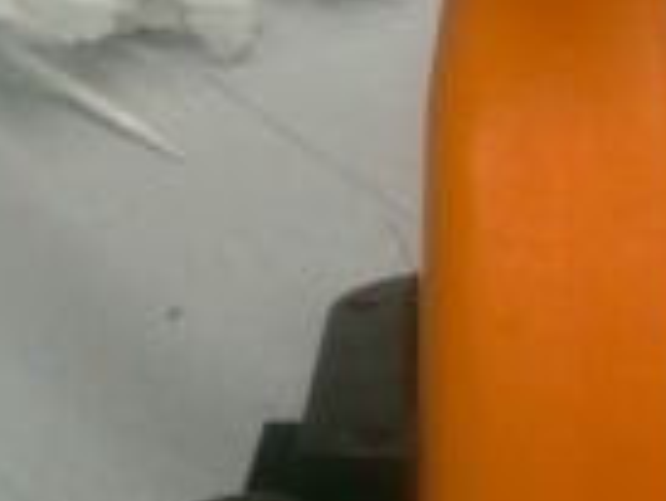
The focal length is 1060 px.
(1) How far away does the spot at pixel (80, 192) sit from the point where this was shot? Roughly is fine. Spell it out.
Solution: twenty-four centimetres
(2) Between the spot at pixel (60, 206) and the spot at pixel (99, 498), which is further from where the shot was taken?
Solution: the spot at pixel (60, 206)
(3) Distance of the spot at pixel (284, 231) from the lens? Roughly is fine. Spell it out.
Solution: twenty-three centimetres
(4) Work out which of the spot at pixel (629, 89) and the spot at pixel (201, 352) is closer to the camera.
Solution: the spot at pixel (629, 89)
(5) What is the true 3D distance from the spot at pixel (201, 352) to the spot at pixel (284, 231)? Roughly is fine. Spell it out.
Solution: three centimetres
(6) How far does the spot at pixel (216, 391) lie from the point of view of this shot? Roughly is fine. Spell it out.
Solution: twenty-one centimetres
